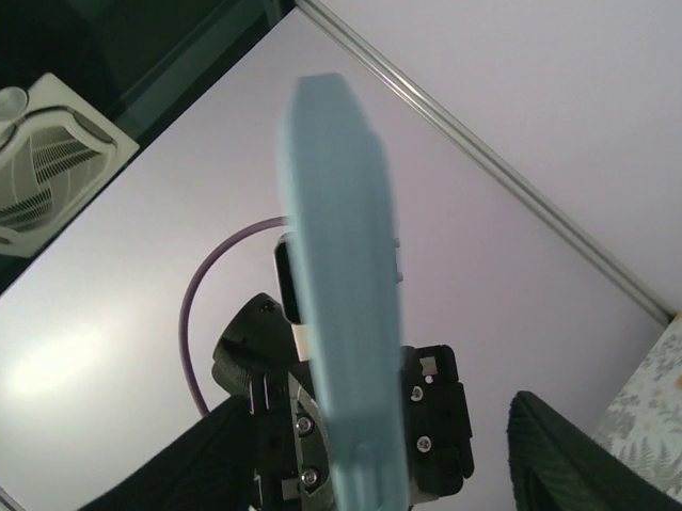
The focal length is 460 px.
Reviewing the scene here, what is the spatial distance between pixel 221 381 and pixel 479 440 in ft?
2.125

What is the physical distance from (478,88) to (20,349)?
35.70 inches

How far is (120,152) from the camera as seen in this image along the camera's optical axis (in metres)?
2.759

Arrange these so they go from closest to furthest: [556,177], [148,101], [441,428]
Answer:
[441,428], [556,177], [148,101]

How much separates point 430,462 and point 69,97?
255.9cm

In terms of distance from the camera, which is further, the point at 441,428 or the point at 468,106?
the point at 468,106

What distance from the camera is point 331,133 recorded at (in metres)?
0.058

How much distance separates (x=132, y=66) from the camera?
303.6 centimetres

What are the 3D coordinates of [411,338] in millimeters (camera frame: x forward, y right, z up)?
(841, 132, -154)

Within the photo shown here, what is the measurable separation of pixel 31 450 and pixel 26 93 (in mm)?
1779

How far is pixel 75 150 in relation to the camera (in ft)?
8.161

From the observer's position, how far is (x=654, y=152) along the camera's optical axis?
0.575 m

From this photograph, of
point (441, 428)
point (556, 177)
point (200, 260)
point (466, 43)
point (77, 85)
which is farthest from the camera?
point (77, 85)

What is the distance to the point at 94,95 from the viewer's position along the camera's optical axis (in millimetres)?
2936

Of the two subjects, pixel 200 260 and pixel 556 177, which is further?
pixel 200 260

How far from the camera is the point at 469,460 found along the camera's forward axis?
0.210 metres

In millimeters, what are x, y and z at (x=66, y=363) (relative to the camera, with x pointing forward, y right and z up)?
(830, -475, -188)

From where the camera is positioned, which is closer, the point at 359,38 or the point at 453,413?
the point at 453,413

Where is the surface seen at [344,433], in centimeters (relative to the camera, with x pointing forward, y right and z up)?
(7.0, 0.1, -2.7)

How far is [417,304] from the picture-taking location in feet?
2.784

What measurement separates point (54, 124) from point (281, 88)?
1.873m

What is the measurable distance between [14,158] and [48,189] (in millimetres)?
309

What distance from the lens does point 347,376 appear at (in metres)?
0.065
